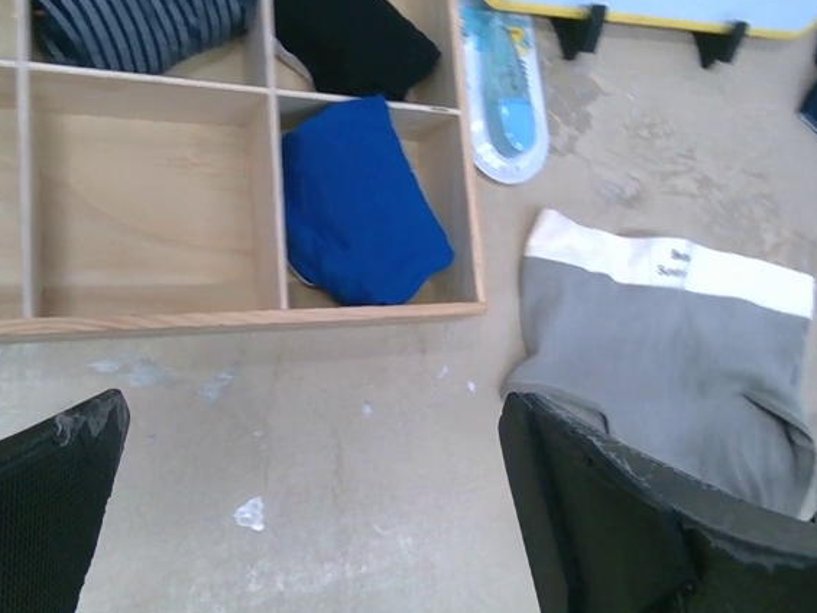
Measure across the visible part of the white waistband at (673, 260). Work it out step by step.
Actual span ≈ 3.5 cm
Endpoints: (667, 287), (678, 239)
Apparent span = sqrt((678 - 667)^2 + (287 - 239)^2) = 49 px
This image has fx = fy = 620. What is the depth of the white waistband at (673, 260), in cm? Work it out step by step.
Depth = focal length * actual span / apparent span = 620 * 3.5 / 49 = 44.3 cm
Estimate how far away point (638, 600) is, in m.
0.088
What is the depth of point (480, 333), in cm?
39.2
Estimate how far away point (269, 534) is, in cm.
32.6
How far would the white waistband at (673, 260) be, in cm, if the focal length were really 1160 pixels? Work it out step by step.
Depth = focal length * actual span / apparent span = 1160 * 3.5 / 49 = 82.9 cm
